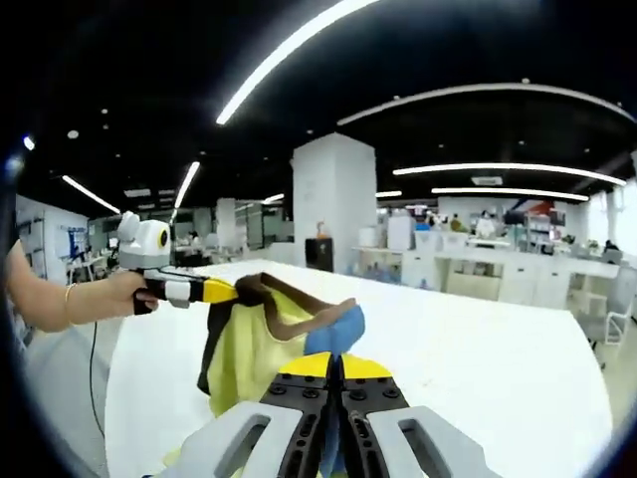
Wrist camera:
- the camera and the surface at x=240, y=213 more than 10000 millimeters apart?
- no
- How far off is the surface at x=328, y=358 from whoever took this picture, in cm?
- The estimated depth of the surface at x=328, y=358 from the camera is 10 centimeters.
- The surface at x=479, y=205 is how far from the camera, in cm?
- From the lens, the surface at x=479, y=205 is about 517 centimeters away.
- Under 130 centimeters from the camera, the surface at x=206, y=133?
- no
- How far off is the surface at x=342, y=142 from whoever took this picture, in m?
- The camera is separated from the surface at x=342, y=142 by 2.93 meters.
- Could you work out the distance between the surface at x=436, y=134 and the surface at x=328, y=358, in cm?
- The direct distance between the surface at x=436, y=134 and the surface at x=328, y=358 works out to 397 centimeters.
